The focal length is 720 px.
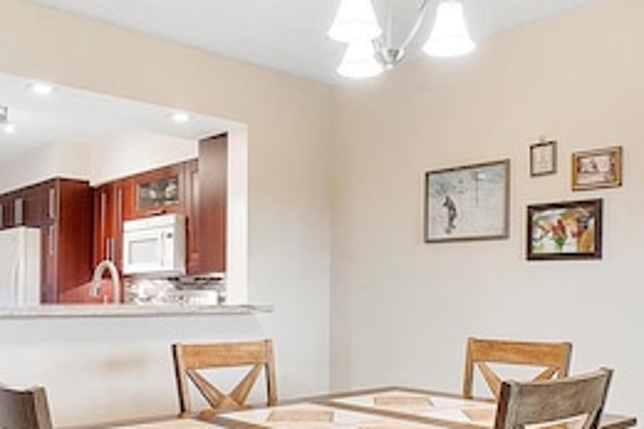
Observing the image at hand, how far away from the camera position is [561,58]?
336cm

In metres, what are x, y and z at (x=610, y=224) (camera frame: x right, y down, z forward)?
(1.22, 0.06, 3.12)

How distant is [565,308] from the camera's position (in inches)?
127

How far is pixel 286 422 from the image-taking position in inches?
81.2

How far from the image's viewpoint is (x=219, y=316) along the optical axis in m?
3.64

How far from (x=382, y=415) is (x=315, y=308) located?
200cm

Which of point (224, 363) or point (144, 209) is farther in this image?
point (144, 209)

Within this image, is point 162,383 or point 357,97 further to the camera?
point 357,97

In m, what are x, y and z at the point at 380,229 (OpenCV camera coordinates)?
(0.32, 0.10, 4.06)

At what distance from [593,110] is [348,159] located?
148cm

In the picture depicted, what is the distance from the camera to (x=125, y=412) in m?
3.29

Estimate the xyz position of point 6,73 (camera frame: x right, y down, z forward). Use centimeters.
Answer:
(-133, -58, 305)

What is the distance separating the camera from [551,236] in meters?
3.30

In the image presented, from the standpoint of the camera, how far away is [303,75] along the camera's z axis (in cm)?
425

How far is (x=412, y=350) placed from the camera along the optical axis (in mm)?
3803

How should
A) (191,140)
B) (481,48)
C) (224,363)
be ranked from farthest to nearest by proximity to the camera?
(191,140) → (481,48) → (224,363)

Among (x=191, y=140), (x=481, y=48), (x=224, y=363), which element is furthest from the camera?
(x=191, y=140)

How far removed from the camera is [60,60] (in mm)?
3228

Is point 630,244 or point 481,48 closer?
point 630,244

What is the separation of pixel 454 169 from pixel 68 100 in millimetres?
1935

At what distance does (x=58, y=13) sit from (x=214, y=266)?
161cm

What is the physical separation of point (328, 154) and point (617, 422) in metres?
2.60

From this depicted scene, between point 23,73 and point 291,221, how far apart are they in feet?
5.35
